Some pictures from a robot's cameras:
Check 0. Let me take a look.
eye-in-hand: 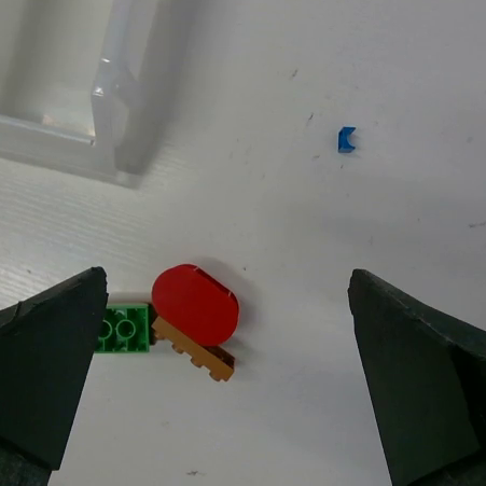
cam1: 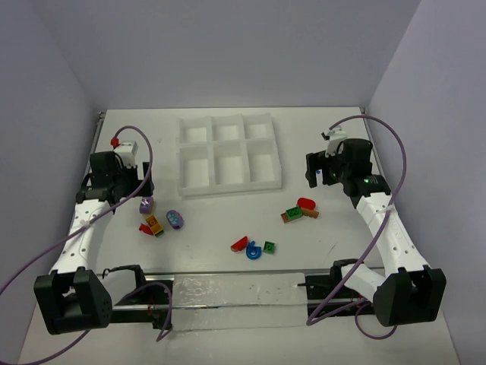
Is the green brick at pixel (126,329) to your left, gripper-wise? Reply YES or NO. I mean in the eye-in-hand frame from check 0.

YES.

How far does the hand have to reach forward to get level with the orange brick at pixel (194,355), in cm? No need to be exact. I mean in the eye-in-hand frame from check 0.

3

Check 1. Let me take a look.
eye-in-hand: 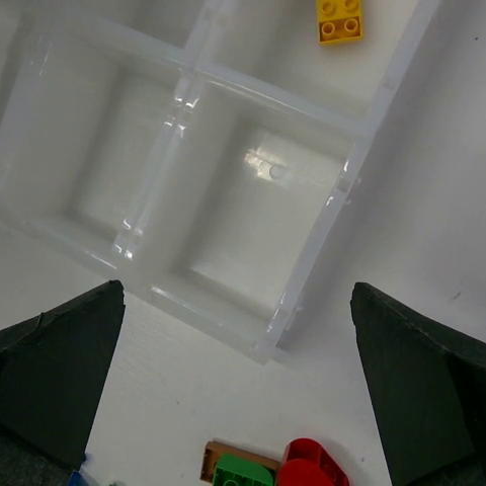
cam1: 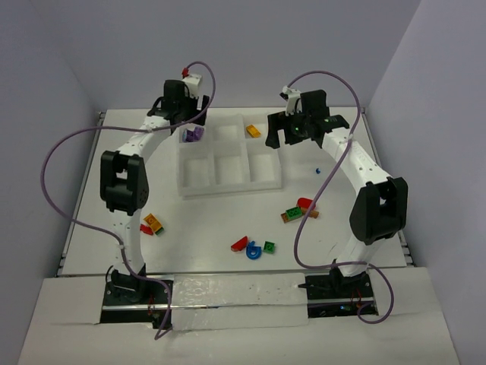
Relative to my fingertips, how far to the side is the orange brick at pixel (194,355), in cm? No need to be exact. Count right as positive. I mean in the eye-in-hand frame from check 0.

-3

